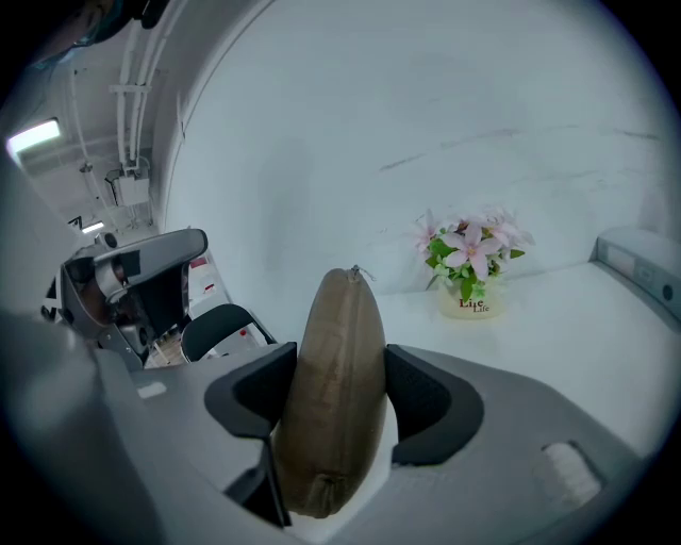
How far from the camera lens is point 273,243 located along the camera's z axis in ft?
1.897

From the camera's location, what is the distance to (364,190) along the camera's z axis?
362 millimetres

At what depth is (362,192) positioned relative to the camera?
0.367 m

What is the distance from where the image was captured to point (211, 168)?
0.630m

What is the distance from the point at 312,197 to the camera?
1.426ft

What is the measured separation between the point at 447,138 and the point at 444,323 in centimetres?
43.7

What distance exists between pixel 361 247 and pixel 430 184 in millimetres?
222

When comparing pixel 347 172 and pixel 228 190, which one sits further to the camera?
pixel 228 190

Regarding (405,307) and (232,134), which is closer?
(405,307)

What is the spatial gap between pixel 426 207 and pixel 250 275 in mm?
790

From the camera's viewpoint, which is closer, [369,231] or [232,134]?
[369,231]

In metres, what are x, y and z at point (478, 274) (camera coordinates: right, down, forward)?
(0.164, 0.007, 0.158)

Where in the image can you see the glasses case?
(336,382)

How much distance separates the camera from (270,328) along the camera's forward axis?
83.7 centimetres

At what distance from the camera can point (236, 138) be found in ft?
1.580

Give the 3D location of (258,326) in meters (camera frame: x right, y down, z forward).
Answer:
(-0.493, 0.347, 0.864)

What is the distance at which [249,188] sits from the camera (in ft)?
1.777

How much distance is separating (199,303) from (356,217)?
110.9cm
